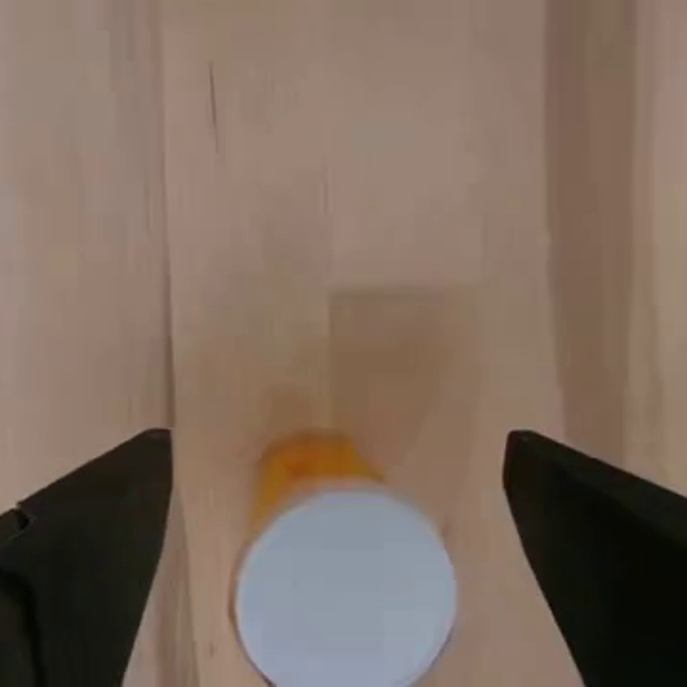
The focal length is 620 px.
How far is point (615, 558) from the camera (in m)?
0.08
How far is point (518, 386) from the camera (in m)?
0.19
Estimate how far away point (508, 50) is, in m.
0.18
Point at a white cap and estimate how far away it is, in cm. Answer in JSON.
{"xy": [344, 579], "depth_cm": 12.2}
